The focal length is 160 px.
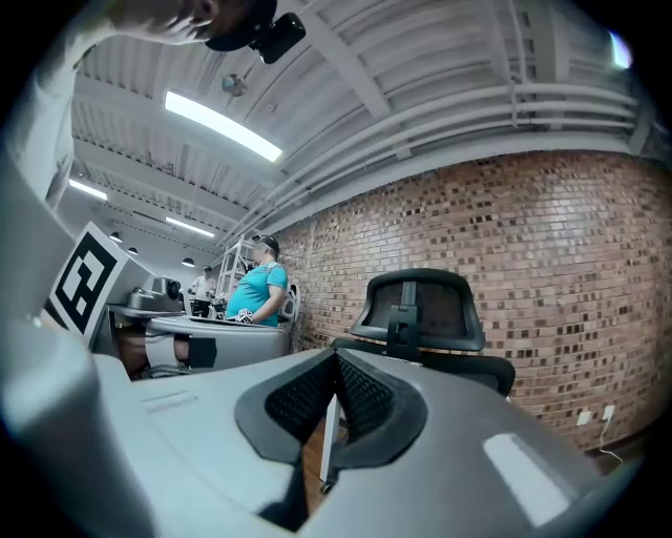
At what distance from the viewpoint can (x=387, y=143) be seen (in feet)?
3.87

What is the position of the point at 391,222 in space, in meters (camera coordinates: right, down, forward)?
(0.479, -0.422, 1.378)

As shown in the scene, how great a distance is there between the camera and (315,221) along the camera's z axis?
213.8cm

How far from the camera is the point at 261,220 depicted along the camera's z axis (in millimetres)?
2864

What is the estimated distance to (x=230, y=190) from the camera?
2.58 m

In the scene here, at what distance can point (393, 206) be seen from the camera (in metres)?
1.40

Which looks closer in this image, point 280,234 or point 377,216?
point 377,216

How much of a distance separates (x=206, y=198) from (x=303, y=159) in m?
2.29

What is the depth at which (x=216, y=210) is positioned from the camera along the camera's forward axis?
2.72m

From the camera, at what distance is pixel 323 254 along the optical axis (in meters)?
1.84

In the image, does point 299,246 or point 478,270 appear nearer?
point 478,270

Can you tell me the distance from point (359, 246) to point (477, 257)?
3.279 ft

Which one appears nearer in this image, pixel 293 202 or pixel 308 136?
pixel 308 136

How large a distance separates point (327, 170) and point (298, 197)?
65.7 centimetres

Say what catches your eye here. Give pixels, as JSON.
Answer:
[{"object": "chair", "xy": [421, 306]}]

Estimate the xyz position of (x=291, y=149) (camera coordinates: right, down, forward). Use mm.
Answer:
(-628, -1577, 1773)

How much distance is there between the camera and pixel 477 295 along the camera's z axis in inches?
32.36

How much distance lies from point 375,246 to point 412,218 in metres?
0.41
